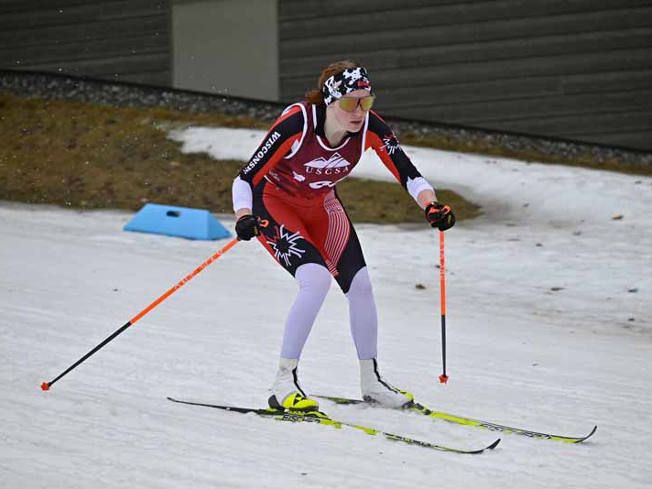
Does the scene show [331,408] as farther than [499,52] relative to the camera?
No

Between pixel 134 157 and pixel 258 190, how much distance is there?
65.1 ft

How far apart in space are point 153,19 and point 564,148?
8070 mm

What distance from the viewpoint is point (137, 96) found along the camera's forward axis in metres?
34.3

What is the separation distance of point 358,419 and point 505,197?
57.0ft

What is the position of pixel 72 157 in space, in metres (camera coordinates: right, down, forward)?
(-4.03, -1.38, 29.75)

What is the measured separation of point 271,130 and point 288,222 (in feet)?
1.64

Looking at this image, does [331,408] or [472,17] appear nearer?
[331,408]

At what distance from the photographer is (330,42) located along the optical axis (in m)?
32.7

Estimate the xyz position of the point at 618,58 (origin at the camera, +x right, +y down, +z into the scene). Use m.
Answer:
(4.81, -3.06, 30.68)

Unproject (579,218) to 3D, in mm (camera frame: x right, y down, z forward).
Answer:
(3323, -343, 24504)

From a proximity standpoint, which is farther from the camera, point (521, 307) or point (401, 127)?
point (401, 127)

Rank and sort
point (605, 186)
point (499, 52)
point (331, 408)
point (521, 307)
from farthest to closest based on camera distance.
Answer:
1. point (499, 52)
2. point (605, 186)
3. point (521, 307)
4. point (331, 408)

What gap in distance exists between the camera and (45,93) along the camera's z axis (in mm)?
34638

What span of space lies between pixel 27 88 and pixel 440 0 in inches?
323

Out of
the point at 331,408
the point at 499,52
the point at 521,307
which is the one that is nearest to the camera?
the point at 331,408

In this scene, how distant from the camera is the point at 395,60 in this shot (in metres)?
32.2

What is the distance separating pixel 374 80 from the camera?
1268 inches

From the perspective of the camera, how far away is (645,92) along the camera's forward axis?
1208 inches

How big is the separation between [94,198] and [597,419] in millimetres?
17369

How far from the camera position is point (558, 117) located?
3136 centimetres

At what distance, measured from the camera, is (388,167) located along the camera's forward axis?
10.6 meters

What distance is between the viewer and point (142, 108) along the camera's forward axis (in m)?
34.0
